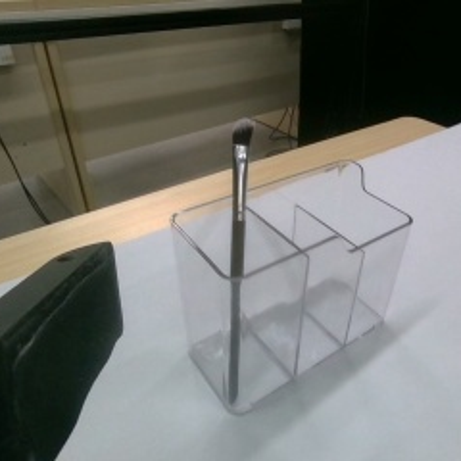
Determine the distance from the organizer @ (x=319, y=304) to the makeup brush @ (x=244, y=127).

About 10.2 centimetres.

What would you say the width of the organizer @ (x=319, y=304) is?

About 14.1 centimetres.

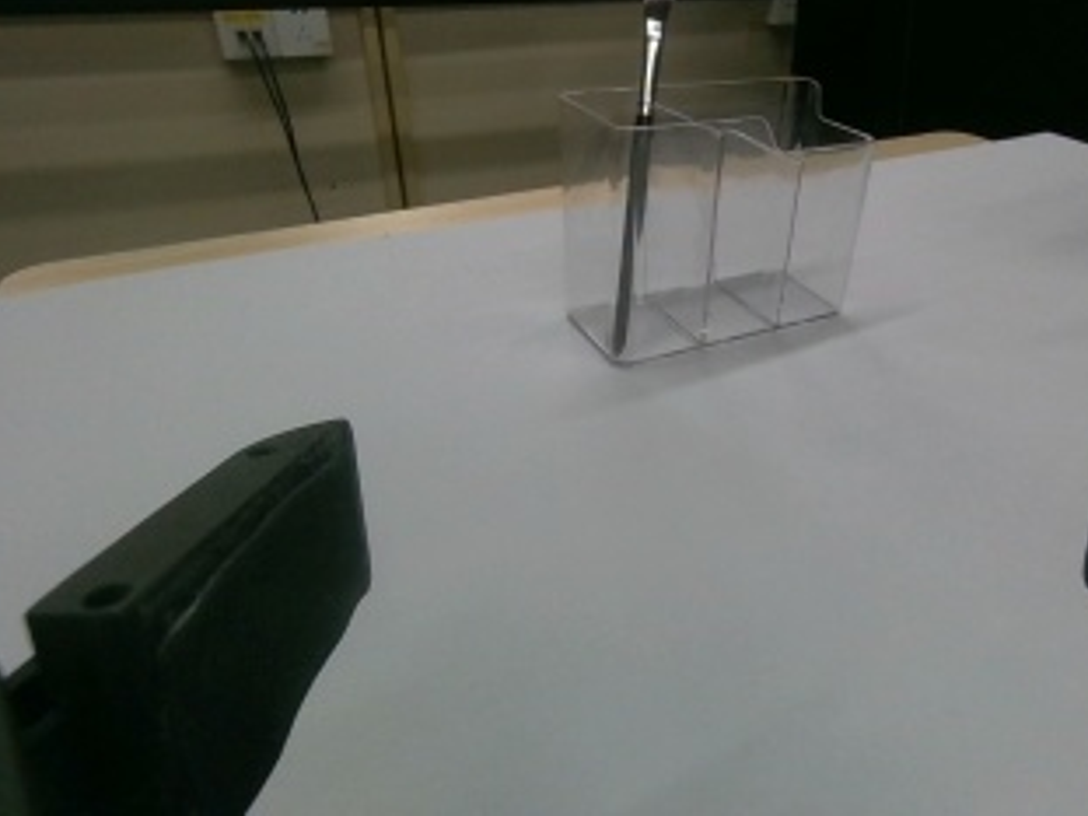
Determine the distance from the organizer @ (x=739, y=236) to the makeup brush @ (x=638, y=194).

About 5.4 centimetres.

